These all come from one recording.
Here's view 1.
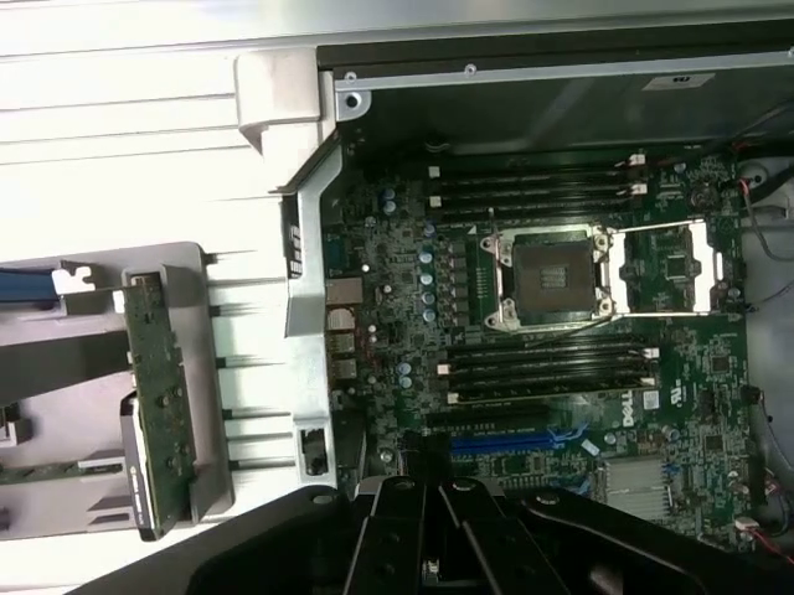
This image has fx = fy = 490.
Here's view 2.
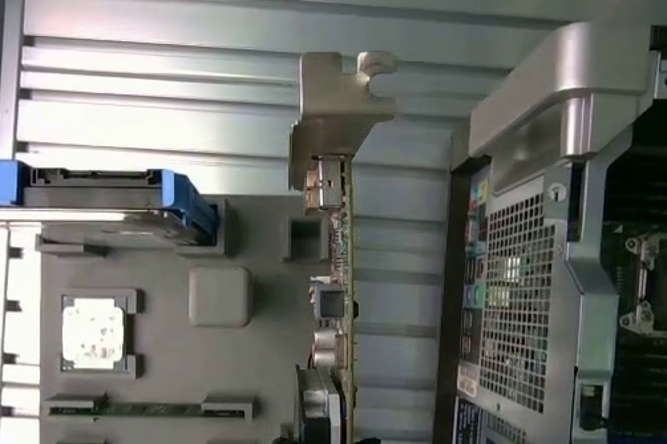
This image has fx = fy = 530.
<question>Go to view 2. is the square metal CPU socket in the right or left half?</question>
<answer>Left</answer>
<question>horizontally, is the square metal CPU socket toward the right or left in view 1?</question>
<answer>Right</answer>
